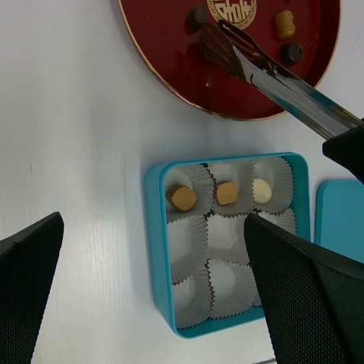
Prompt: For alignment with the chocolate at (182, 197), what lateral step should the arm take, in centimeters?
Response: 2.9 centimeters to the right

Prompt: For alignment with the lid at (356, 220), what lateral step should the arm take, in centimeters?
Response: 30.2 centimeters to the right

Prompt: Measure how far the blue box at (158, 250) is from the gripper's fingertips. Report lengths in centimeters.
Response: approximately 17.3 centimeters

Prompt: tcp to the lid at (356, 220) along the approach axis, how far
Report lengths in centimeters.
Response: approximately 15.8 centimeters

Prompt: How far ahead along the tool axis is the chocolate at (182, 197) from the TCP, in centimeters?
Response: approximately 11.9 centimeters

